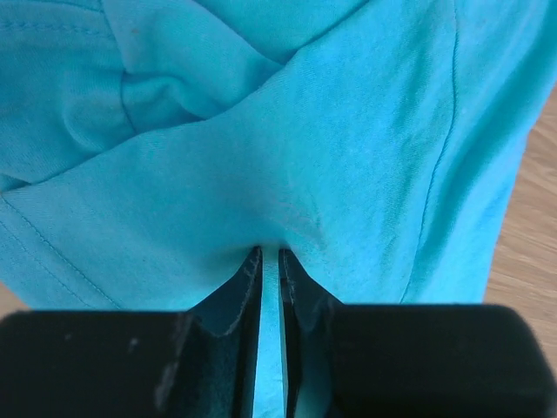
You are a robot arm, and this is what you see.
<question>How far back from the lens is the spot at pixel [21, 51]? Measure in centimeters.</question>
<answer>~9.9 centimetres</answer>
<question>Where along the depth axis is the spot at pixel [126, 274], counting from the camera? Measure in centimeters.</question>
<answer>~13.0 centimetres</answer>
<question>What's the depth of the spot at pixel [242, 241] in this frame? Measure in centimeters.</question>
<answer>~13.9 centimetres</answer>
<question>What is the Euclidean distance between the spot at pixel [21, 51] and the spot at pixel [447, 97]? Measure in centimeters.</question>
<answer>~15.5 centimetres</answer>
